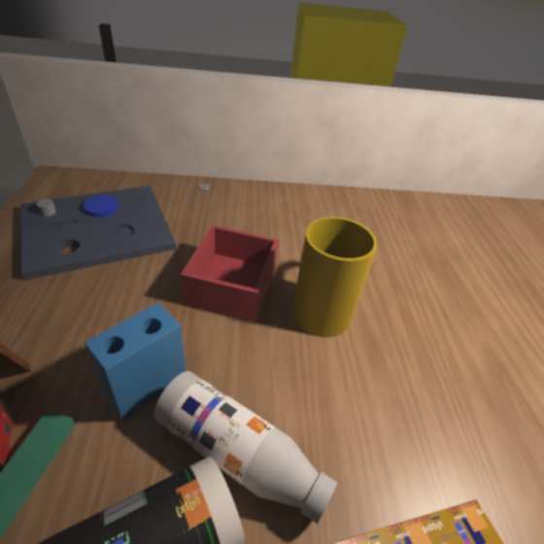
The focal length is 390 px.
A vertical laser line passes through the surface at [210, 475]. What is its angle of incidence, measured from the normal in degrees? 20
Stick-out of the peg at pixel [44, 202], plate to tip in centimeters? 1.4
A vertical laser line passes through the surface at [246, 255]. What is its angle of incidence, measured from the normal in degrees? 90
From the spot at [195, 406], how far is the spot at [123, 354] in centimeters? 6.7
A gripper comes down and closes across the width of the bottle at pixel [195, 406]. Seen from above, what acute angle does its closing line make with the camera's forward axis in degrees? 32
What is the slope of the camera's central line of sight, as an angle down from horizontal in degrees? 42
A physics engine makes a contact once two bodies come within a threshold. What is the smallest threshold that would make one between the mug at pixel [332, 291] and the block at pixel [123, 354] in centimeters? 13.0
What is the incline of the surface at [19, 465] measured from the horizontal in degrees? 0
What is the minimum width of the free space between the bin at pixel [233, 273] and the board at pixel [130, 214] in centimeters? 4.7
